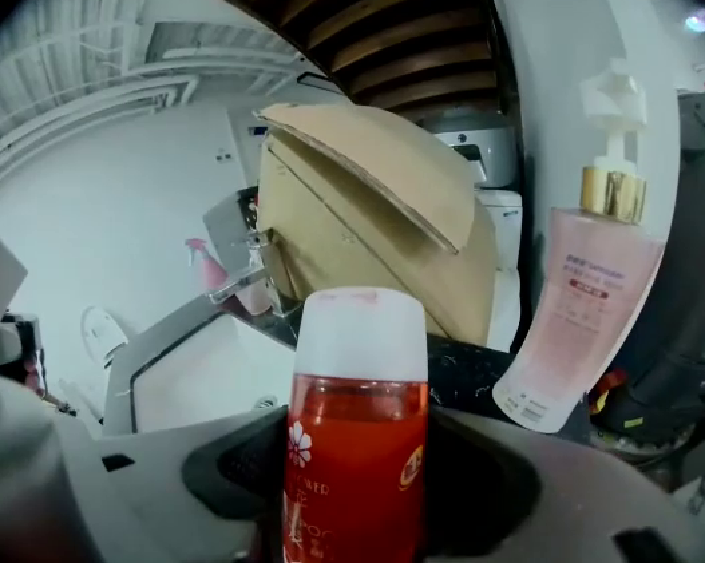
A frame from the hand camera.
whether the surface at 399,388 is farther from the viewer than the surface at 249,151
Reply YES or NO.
NO
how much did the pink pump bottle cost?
can't tell from the photo
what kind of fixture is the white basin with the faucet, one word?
sink
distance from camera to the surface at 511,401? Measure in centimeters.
13.7cm
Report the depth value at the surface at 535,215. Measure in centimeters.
91.8cm
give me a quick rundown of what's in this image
A wide-angle gripper view of a red bottle with a white cap in front of a sink, with a pink pump bottle to the right and a large cardboard box behind.
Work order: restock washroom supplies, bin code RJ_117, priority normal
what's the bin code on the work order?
RJ_117
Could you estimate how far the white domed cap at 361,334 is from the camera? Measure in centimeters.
7.2cm
